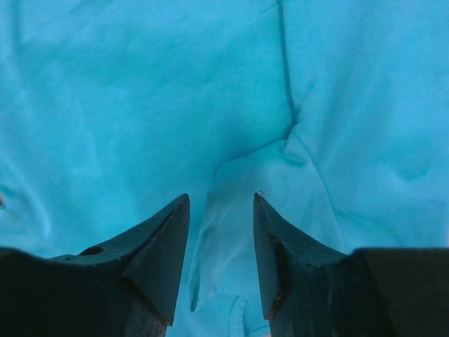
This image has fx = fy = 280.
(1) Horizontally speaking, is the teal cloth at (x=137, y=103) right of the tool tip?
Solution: No
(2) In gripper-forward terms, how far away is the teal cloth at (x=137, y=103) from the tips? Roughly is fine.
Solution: About 6 centimetres
